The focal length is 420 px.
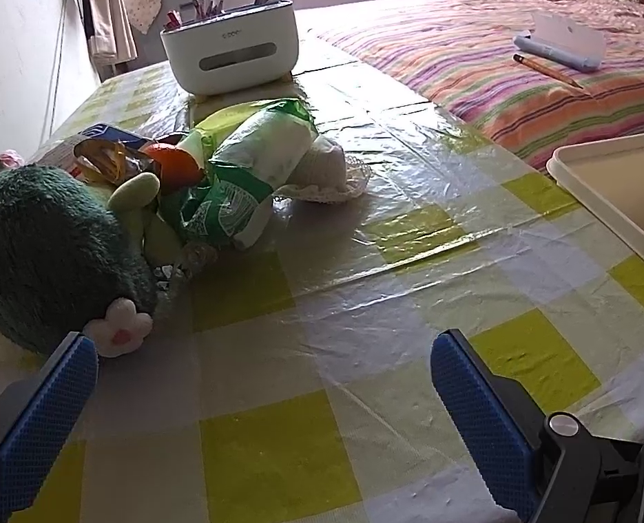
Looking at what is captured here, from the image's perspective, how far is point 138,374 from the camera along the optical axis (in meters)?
0.198

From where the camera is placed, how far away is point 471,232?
0.255 m

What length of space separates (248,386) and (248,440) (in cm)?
2.9

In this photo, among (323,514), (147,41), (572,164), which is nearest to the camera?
(323,514)

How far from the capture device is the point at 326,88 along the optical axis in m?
0.542

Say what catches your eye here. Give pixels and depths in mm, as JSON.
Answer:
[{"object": "amber crinkled wrapper", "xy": [100, 159], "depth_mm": 216}, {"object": "green-and-white plastic bag", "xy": [252, 178], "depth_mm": 211}, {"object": "checked table", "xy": [274, 460], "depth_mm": 156}, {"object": "green plush toy", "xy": [47, 260], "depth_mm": 149}, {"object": "white desk organiser", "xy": [231, 46], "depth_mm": 534}]

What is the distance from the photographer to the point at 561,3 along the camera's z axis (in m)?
1.224

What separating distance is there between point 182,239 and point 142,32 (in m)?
2.118

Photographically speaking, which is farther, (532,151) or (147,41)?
(147,41)

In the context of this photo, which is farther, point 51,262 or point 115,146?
point 115,146

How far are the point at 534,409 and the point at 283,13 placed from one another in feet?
1.975

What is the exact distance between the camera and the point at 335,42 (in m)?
0.907

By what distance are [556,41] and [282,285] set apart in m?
0.612

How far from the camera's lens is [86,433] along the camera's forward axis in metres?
0.168

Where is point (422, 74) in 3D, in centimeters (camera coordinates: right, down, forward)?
(15.7, -27.2, 57.7)

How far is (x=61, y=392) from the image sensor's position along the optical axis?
0.269ft

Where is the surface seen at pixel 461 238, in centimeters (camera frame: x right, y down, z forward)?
(8.6, -1.3, 25.2)

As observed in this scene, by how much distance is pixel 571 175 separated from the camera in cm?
26.7
